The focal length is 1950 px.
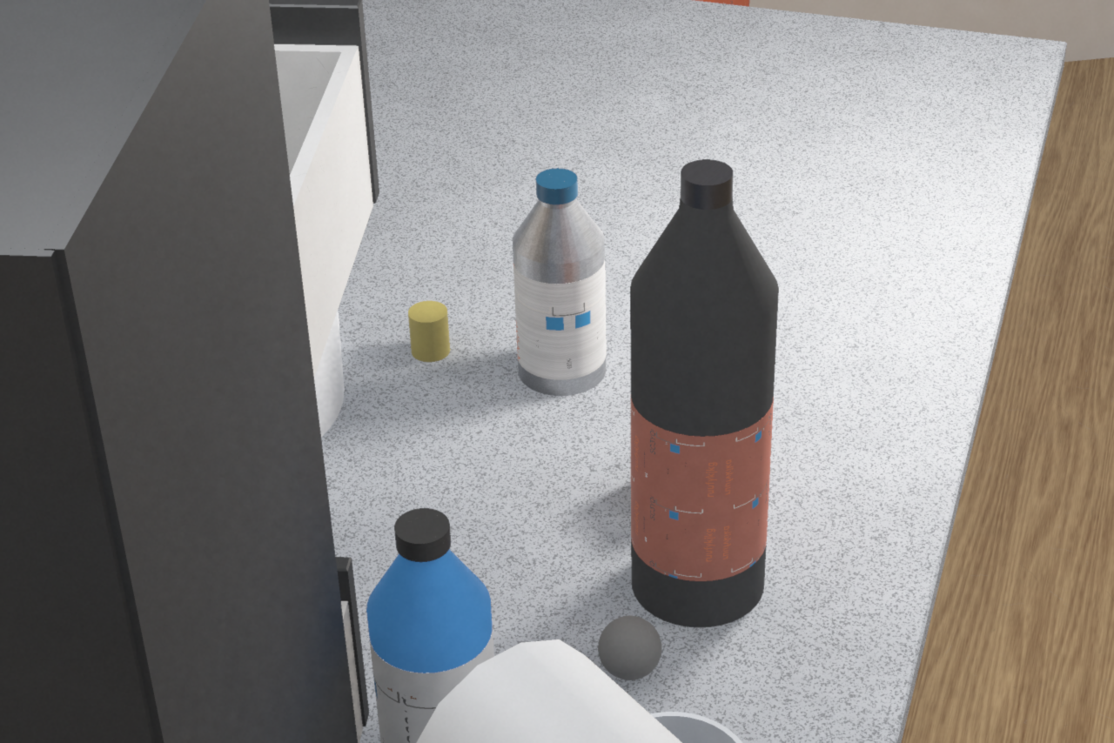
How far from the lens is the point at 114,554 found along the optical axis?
66.9 centimetres

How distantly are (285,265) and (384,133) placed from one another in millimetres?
936

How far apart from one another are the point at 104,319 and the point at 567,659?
7.49 inches

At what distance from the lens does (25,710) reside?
71.6 centimetres

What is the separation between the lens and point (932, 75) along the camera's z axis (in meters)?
1.874

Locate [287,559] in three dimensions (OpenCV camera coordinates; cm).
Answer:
(-12.6, 8.8, 91.4)

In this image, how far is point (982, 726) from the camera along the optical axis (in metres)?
2.340

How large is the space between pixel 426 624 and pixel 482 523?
0.960 feet

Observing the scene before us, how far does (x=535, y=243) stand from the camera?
1.400 meters

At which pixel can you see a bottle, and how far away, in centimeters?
(701, 410), 115.3 centimeters

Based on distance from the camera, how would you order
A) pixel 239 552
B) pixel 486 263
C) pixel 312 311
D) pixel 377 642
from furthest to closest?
pixel 486 263 → pixel 377 642 → pixel 312 311 → pixel 239 552

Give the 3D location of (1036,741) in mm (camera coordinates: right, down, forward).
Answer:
(570, 441, 2318)

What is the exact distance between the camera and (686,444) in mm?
1170

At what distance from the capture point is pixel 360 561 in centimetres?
131.6

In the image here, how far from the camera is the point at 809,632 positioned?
1249 mm

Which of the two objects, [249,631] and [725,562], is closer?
[249,631]

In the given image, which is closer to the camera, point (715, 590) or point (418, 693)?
point (418, 693)

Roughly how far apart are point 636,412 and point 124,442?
0.560 m
